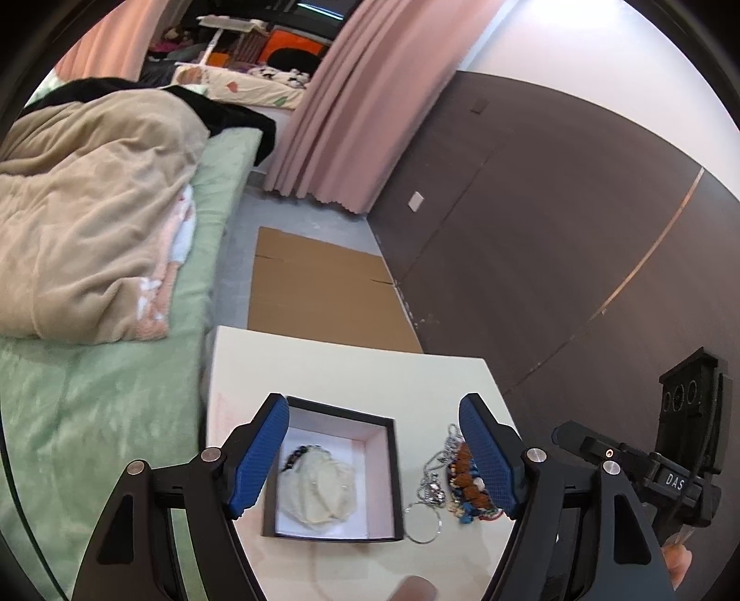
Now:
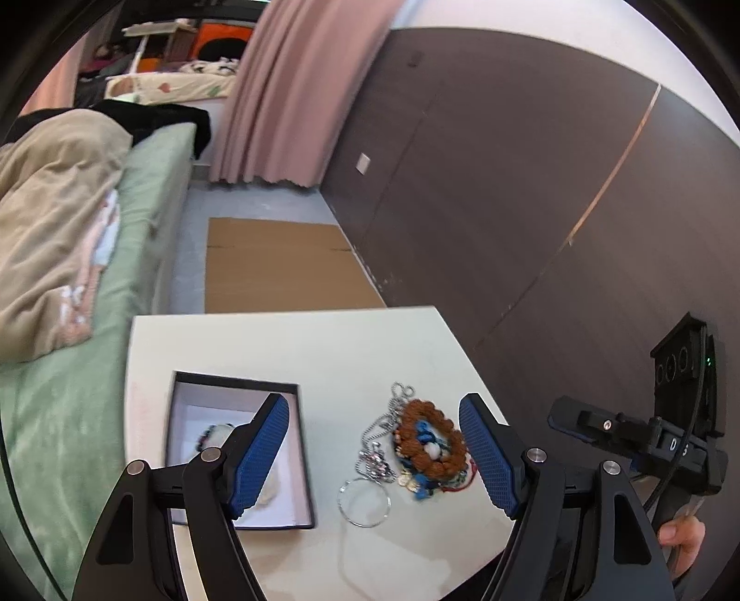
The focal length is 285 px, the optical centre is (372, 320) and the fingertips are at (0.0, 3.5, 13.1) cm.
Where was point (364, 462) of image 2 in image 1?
[424, 489]
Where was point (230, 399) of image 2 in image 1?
[320, 423]
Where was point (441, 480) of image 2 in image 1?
[483, 509]
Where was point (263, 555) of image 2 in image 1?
[336, 563]
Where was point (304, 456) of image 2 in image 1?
[397, 480]
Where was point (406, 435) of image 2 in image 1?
[462, 469]
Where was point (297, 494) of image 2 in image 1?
[376, 512]
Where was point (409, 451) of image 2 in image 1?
[462, 482]
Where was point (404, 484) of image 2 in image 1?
[453, 510]
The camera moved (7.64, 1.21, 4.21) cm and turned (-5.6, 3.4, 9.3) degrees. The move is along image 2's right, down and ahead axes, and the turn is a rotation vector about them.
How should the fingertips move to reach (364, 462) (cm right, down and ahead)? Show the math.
In image 1: (424, 489)
Lens distortion: too large to triangulate
Depth by eye ≈ 25.2 cm
Right of the camera ≈ -0.7 cm
Down from the camera ≈ 13.7 cm
From the fingertips = (right, down, depth) - fingertips = (-0.7, 13.7, 25.2) - (0.0, 3.5, 13.1) = (-0.7, 10.2, 12.1) cm
Between the fingers? no
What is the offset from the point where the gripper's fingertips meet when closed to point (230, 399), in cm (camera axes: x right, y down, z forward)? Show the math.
In image 1: (320, 423)
Lens distortion: too large to triangulate
Depth by eye ≈ 21.4 cm
Right of the camera ≈ -12.0 cm
Down from the camera ≈ 6.7 cm
From the fingertips = (right, down, depth) - fingertips = (-12.0, 6.7, 21.4) - (0.0, 3.5, 13.1) = (-12.0, 3.2, 8.3) cm
Between the fingers? no
